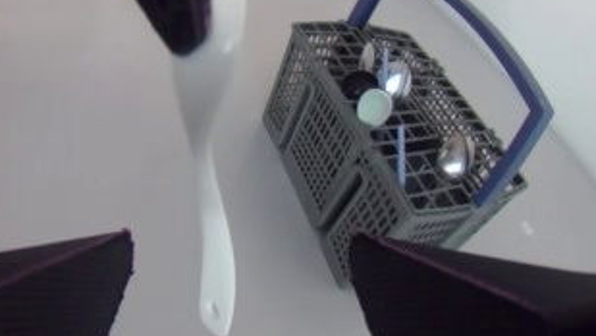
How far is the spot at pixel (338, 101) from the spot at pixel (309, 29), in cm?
About 9.8 cm.

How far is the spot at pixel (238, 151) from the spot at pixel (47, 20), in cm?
About 30.5 cm.

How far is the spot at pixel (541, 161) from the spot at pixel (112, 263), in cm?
About 67.3 cm.

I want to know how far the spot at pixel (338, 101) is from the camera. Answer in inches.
About 13.0 in.

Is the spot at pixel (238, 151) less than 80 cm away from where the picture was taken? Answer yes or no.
Yes.

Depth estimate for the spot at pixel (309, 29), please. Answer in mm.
About 389 mm.

